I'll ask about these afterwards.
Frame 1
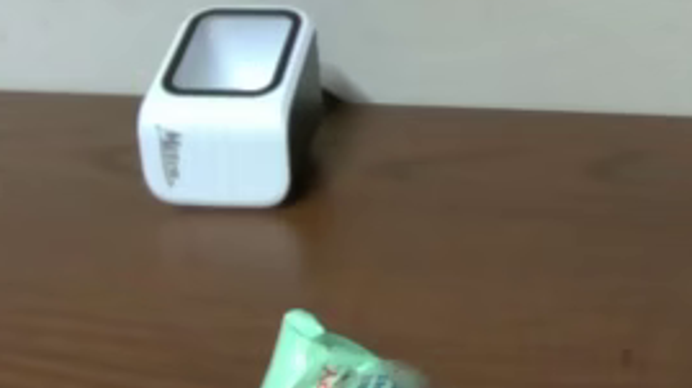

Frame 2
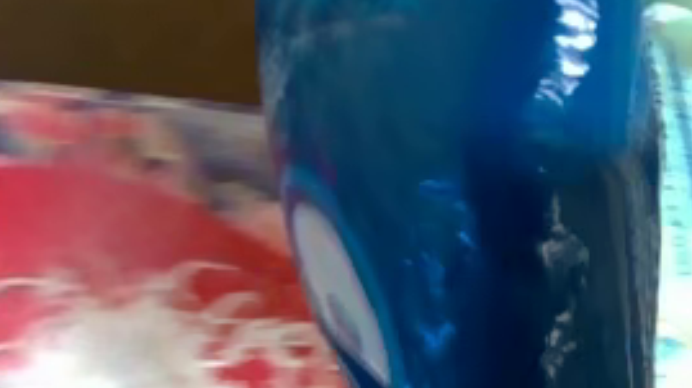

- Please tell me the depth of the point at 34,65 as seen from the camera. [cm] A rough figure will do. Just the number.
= 24
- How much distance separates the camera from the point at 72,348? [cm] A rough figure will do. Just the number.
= 17
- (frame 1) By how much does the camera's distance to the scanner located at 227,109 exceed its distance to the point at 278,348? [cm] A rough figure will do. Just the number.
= 17
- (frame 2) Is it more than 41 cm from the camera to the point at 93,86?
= no
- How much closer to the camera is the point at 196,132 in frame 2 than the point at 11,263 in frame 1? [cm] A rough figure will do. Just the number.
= 29
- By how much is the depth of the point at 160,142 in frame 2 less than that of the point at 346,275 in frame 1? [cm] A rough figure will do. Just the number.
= 25
